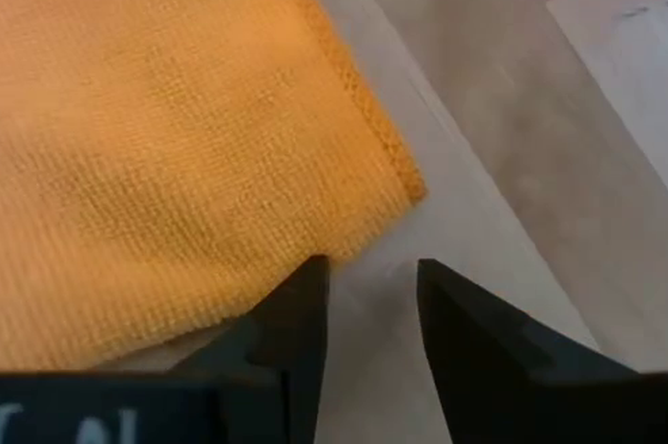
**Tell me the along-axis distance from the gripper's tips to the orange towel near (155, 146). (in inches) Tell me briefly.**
0.3 inches ahead.

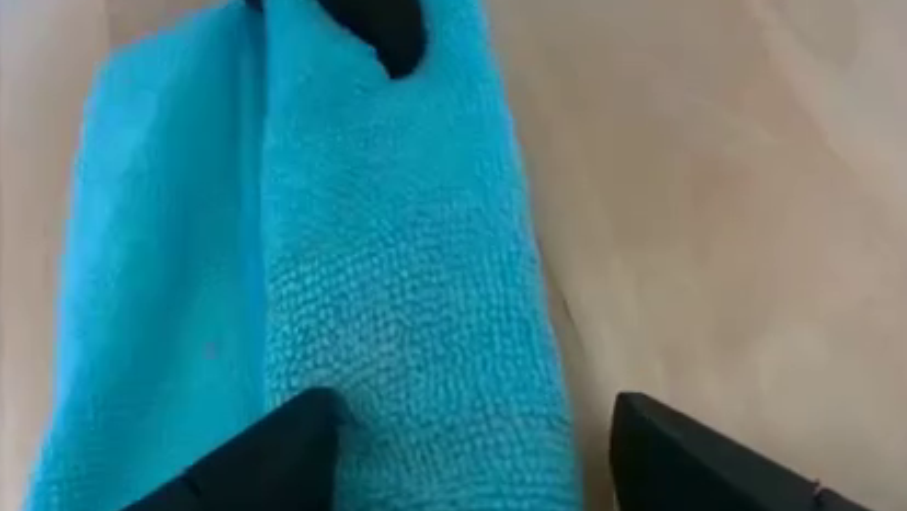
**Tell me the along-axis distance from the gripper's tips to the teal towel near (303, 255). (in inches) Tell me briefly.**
0.9 inches ahead.

